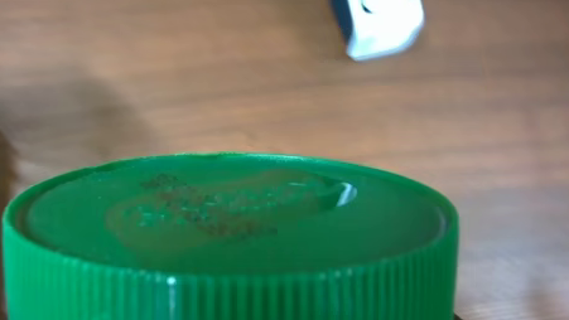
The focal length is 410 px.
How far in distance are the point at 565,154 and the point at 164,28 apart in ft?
1.758

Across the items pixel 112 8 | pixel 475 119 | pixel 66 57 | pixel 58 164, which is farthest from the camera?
pixel 475 119

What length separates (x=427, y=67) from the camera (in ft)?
1.842

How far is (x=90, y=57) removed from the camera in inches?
18.85

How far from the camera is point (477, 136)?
542mm

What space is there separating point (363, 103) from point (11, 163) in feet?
1.382

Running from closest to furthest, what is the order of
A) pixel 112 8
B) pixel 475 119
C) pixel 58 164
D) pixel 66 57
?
pixel 58 164 < pixel 66 57 < pixel 112 8 < pixel 475 119

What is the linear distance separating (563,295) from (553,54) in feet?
1.061

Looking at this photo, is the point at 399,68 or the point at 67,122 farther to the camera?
the point at 399,68

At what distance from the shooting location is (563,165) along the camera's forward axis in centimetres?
55.2

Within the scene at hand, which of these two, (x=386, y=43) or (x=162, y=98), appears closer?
(x=162, y=98)

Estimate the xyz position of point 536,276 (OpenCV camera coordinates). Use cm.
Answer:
(28.5, 13.3, 49.9)

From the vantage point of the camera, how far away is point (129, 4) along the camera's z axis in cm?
51.0

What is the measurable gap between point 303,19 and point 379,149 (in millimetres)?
200

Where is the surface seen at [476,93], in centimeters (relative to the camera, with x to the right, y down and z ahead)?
(24.9, -8.7, 56.2)

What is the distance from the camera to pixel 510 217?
0.516 meters

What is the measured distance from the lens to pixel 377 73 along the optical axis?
1.786 feet

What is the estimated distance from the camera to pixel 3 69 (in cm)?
45.3

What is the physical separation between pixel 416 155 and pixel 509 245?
144mm

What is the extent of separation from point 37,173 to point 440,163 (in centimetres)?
47.2

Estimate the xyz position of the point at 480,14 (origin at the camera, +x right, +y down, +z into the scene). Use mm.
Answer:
(274, -206, 606)

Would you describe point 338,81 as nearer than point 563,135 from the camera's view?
Yes

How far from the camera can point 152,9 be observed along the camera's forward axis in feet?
1.687
